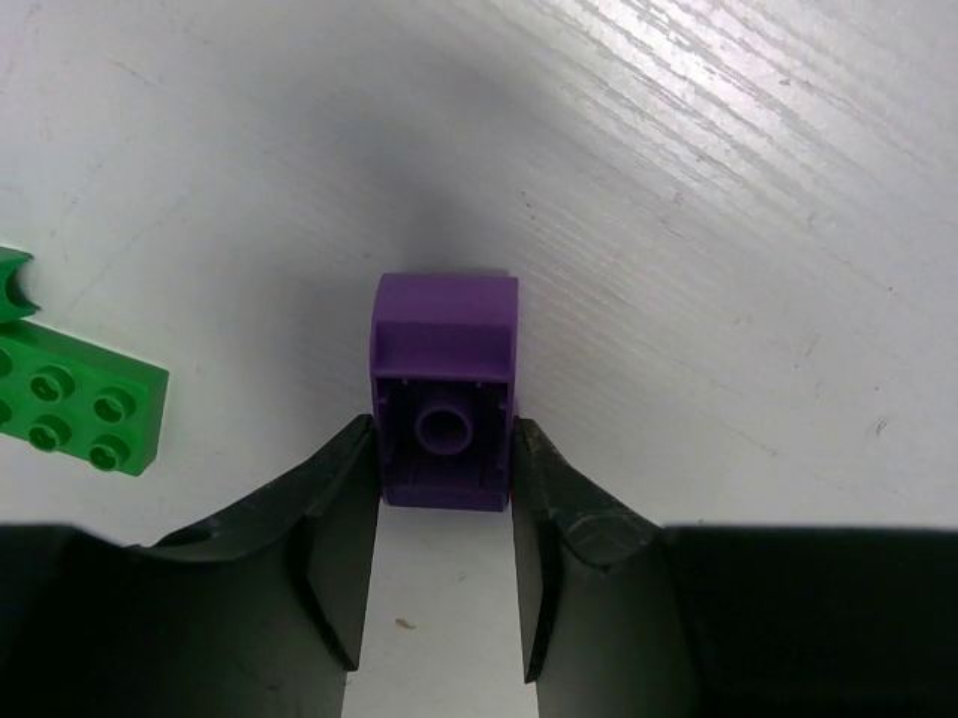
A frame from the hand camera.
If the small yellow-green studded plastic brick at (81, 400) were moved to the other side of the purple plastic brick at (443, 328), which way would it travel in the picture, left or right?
right
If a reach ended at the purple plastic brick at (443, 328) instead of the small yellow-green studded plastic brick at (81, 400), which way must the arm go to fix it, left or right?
left
